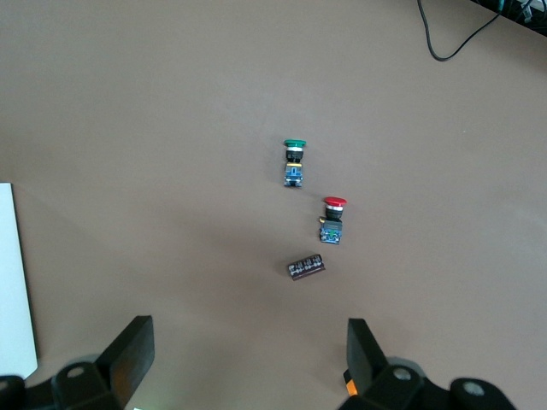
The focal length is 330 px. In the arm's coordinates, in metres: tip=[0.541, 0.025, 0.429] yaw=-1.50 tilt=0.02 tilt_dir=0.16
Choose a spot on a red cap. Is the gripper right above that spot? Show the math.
Red cap: at (333, 201)
Going straight down, the gripper lands at: (267, 217)
Offset right in the picture ≈ 0.113 m
Offset up in the picture ≈ 0.030 m
Picture right, in the arm's axes = (cos(yaw), sin(yaw)) = (cos(-1.50), sin(-1.50)) = (0.071, -0.997)
Picture up, in the arm's axes = (-sin(yaw), cos(yaw)) = (0.997, 0.071)
Move = offset right × picture right + offset up × picture up = 0.113 × (0.071, -0.997) + 0.030 × (0.997, 0.071) = (0.038, -0.111) m
New position = tip + move = (0.541, 0.025) + (0.038, -0.111) = (0.579, -0.086) m
Length of the move = √(0.038² + (-0.111)²) = 0.117 m
Lined up (within 0.02 m)? 0.117 ≥ 0.02, so no
